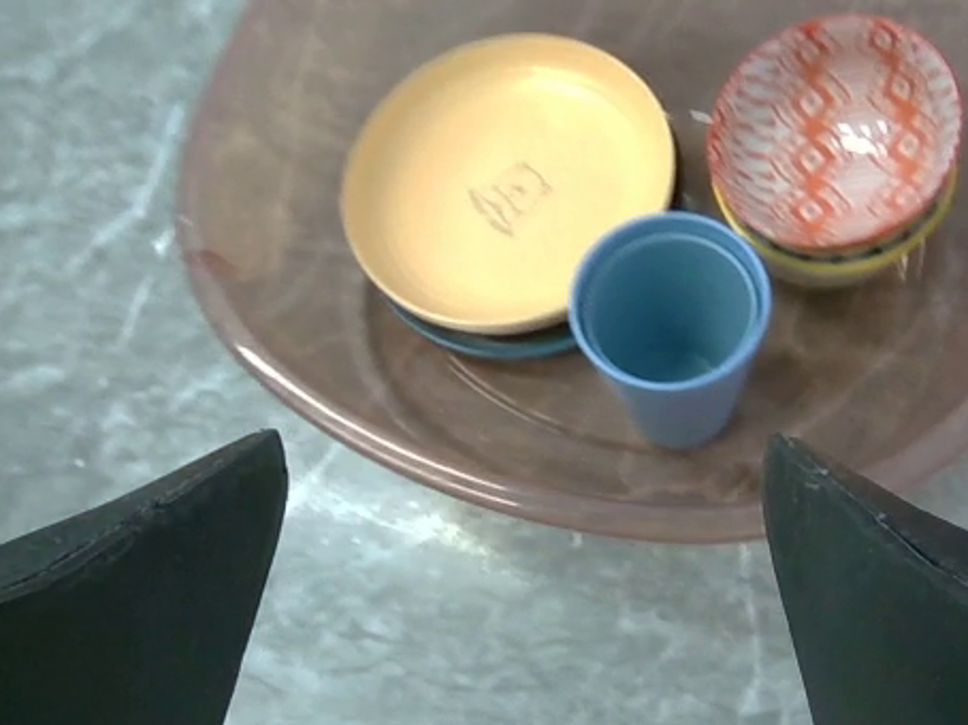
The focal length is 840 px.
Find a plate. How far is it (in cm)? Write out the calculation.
Location: (521, 143)
Edge pixels: (393, 298), (610, 58)
Size in the image = sqrt((610 - 393)^2 + (298 - 58)^2) = 324 px
True size ≈ 19.7 cm
Distance from the camera = focal length * true size / size in the image = 840 * 19.7 / 324 = 51.1 cm
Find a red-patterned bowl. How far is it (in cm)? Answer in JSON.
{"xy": [839, 120], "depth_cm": 44.4}
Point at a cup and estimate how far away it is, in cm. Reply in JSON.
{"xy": [672, 301], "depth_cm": 43.9}
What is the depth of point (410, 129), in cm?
53.1
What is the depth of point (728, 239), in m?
0.378
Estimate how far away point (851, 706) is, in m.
0.108
